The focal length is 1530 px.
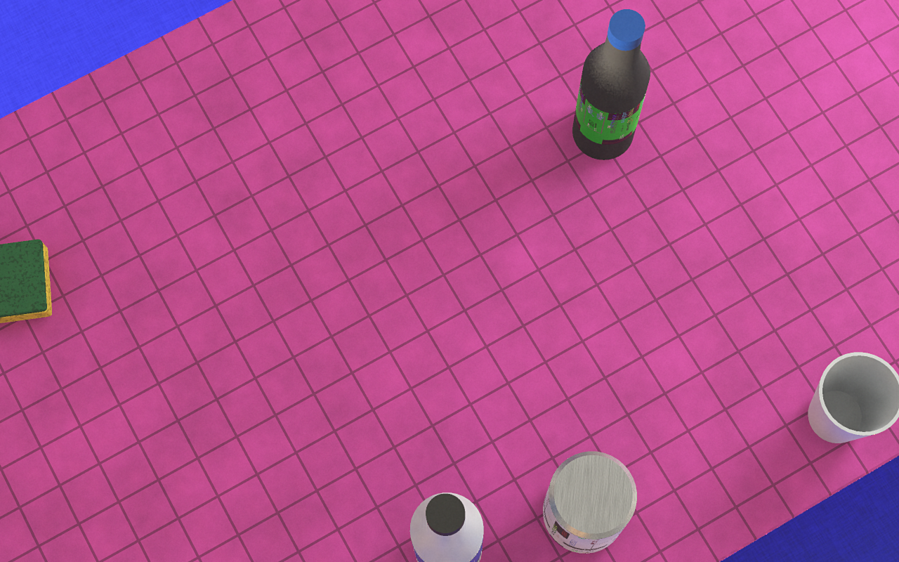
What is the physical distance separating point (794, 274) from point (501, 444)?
32.3 centimetres

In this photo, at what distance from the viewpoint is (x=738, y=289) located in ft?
4.74

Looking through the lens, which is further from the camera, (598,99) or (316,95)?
(316,95)

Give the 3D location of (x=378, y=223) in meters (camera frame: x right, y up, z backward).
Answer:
(-0.068, 0.055, -1.468)

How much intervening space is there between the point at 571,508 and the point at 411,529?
0.14 metres

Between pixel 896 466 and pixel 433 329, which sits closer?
pixel 433 329

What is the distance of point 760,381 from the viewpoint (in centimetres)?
142.0

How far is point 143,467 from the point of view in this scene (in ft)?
4.60

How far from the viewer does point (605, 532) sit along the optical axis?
1.27 meters

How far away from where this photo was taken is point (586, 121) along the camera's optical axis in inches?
55.74

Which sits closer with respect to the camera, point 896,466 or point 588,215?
point 588,215

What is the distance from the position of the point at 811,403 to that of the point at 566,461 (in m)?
0.25

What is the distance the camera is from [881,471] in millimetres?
2096

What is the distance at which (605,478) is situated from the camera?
128.5cm

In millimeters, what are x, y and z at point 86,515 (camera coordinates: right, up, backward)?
(-329, -212, -1390)

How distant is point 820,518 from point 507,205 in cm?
85.1

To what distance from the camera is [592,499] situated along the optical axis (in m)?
1.28
